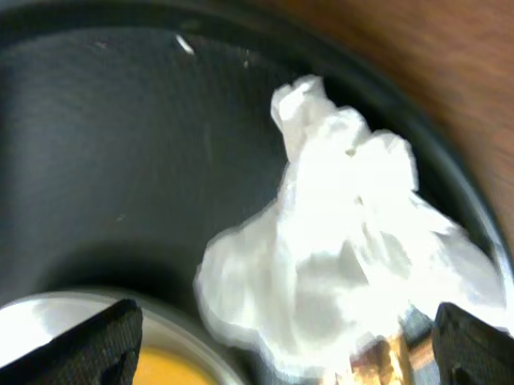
- the white napkin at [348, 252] fingertip range: 40 mm
